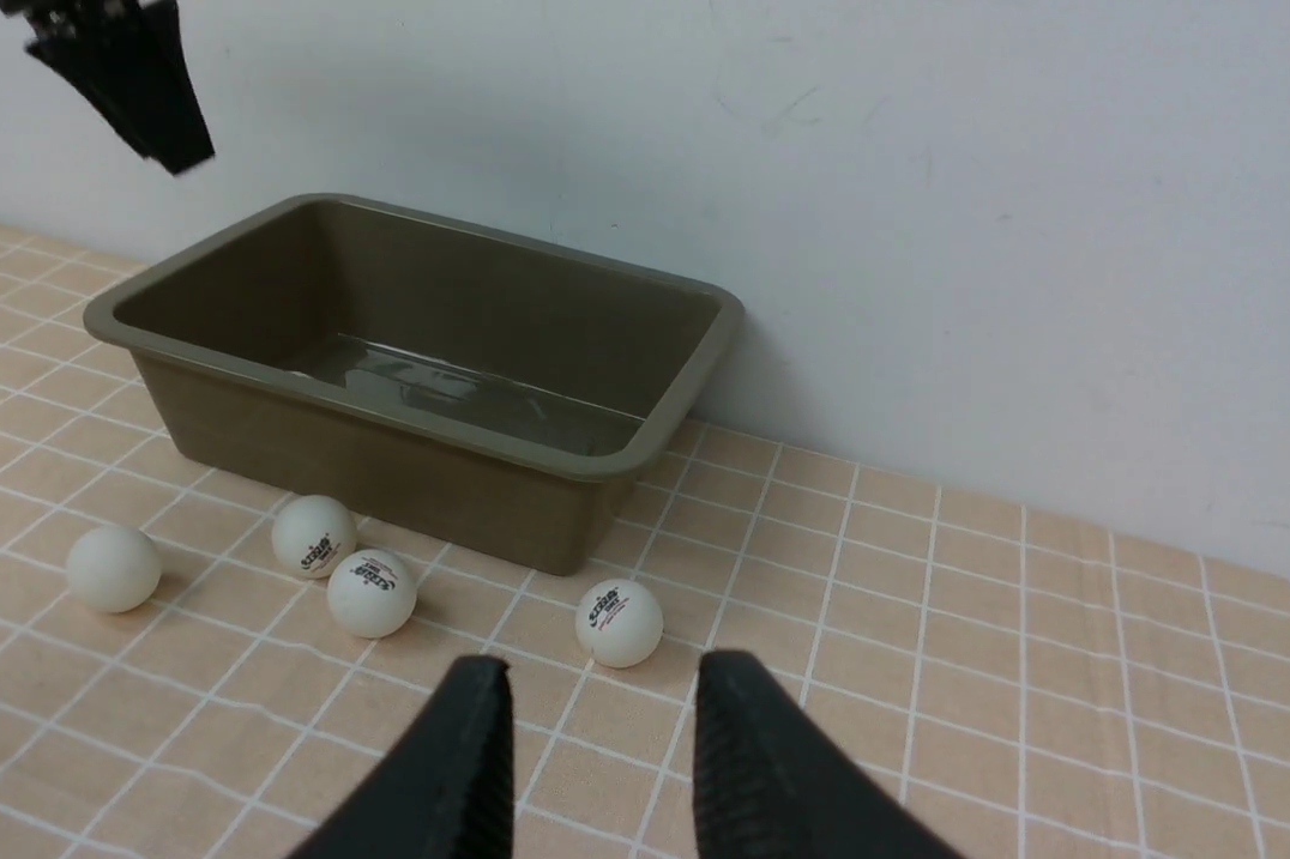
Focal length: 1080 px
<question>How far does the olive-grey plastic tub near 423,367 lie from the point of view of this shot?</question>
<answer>71.5 centimeters.</answer>
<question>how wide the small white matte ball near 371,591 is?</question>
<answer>3.8 centimeters.</answer>
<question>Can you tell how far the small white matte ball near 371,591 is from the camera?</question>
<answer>48.0 centimeters.</answer>
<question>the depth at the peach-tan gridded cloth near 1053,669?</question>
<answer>53.0 centimeters.</answer>
